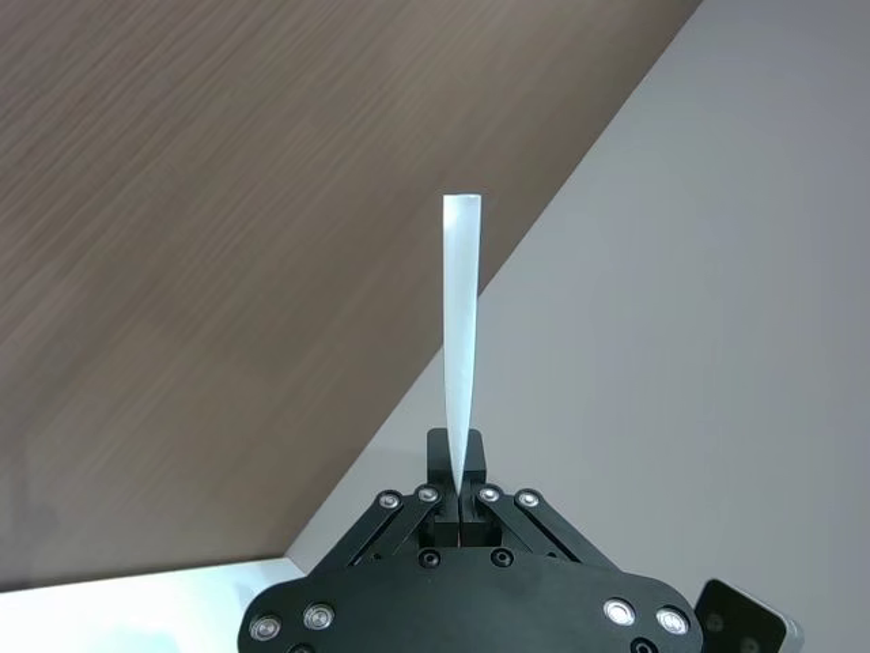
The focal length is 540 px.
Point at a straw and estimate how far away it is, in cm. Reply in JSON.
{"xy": [462, 328], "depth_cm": 15.2}
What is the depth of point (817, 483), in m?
0.512
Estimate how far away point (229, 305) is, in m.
0.372
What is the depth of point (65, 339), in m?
0.286
